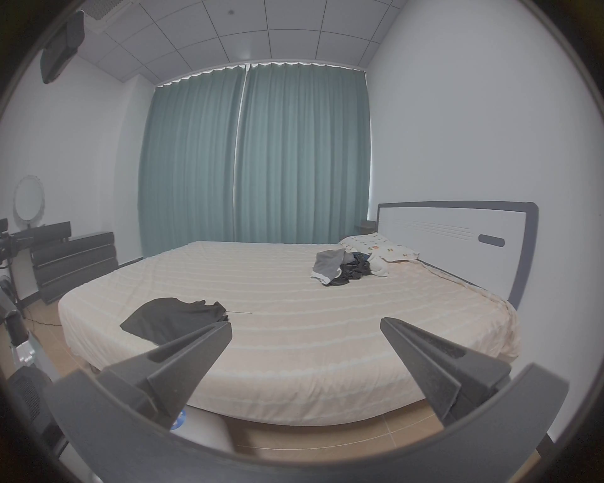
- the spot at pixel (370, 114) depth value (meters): 1.72
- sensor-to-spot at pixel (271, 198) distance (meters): 1.90
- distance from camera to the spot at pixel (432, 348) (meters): 0.05
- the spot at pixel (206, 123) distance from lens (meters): 1.65
